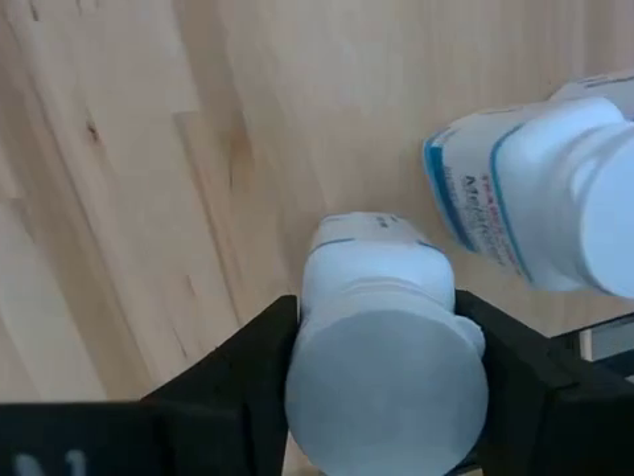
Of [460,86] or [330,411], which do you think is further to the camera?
[460,86]

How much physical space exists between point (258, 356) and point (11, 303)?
0.304 meters

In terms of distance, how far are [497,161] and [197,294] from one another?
0.252m

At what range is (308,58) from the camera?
0.152m

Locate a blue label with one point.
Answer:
[474, 193]

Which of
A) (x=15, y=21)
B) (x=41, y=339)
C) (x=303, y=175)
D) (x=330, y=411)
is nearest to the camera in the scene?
(x=330, y=411)

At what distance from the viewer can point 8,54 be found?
0.266m

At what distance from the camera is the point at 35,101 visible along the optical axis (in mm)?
274

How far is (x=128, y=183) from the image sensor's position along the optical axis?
29.2cm

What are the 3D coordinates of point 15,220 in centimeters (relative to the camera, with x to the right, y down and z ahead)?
(-20.3, -1.2, 28.6)

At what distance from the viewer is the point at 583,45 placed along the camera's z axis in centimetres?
16.4

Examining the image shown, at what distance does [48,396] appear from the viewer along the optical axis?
314mm

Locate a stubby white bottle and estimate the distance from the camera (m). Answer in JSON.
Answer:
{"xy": [385, 377], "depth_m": 0.073}

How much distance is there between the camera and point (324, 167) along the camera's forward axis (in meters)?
0.161

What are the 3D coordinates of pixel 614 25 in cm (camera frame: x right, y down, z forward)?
(11.6, -8.3, 16.4)

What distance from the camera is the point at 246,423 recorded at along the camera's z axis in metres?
0.067

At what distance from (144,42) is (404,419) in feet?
0.936

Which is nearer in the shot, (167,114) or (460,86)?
(460,86)

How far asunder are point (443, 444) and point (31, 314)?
319 mm
